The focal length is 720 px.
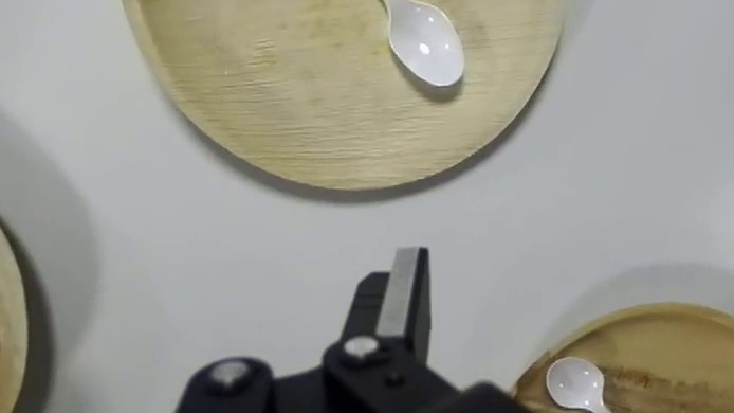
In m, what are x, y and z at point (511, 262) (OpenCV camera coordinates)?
(0.098, 0.038, 0.484)

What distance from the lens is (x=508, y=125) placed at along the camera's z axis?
457 mm

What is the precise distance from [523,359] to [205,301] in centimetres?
21.8

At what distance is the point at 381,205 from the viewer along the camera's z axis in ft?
1.552

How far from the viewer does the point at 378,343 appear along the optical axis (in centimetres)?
11.9

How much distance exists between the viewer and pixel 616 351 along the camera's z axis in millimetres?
499

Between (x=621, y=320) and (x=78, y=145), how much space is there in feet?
1.192

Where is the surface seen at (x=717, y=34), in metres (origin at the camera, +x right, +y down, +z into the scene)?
(0.228, -0.112, 0.441)

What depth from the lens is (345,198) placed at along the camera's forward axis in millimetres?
472

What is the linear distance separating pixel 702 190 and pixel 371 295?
402 mm

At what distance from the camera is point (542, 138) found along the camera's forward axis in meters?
0.460

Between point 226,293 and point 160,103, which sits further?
point 226,293

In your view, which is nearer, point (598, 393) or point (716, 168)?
point (716, 168)

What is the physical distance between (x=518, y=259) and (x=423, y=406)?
1.299 ft

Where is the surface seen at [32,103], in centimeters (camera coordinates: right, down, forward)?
(-19.2, -6.1, 45.7)

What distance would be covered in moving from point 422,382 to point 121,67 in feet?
1.279

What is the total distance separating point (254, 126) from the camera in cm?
44.5

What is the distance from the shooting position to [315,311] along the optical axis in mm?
494

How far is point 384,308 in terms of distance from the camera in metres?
0.133

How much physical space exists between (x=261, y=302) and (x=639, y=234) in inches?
10.16
